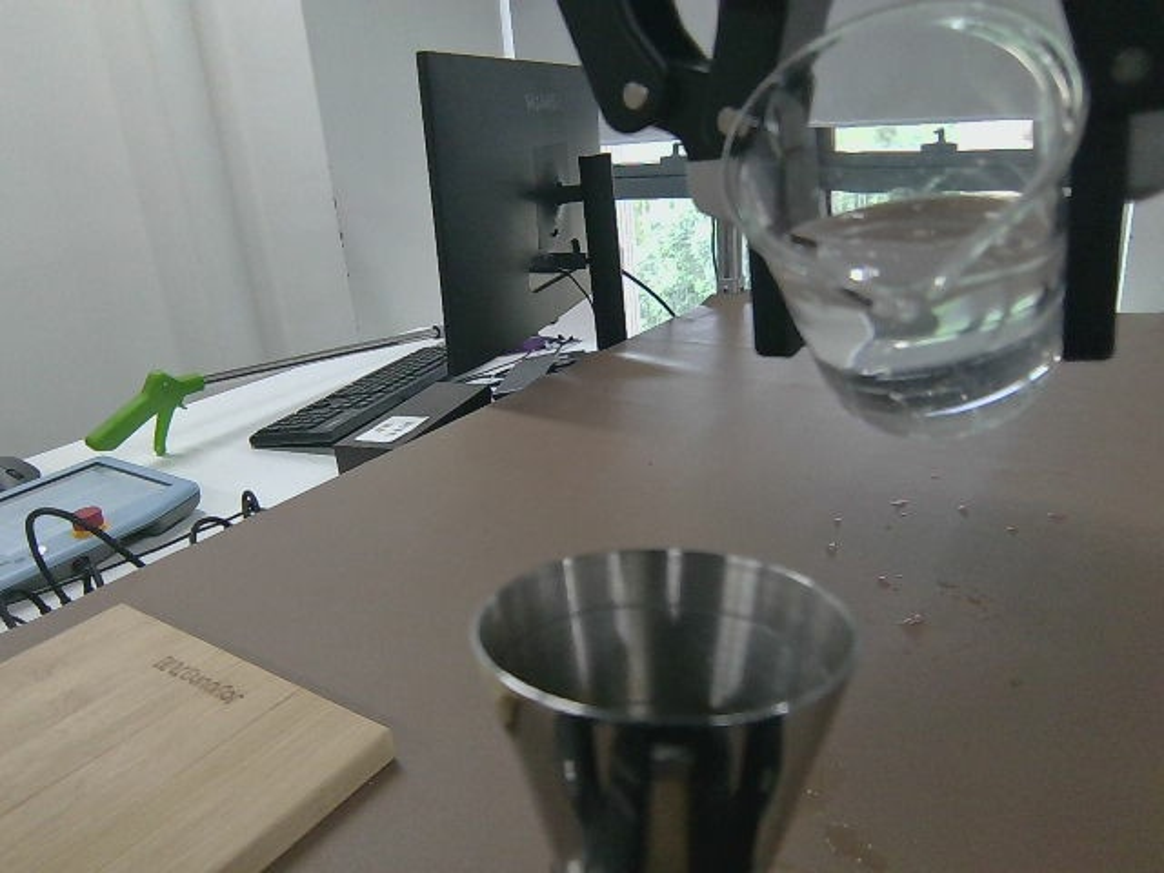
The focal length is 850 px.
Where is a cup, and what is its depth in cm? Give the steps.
Pixel: (915, 262)
Edge pixels: (728, 197), (1063, 231)
Apparent span = sqrt((1063 - 728)^2 + (231 - 197)^2) = 337 px
Actual span: about 5.0 cm
Depth = focal length * actual span / apparent span = 850 * 5.0 / 337 = 12.6 cm
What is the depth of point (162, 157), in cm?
241.3
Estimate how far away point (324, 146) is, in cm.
218.8
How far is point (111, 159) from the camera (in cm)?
243.0
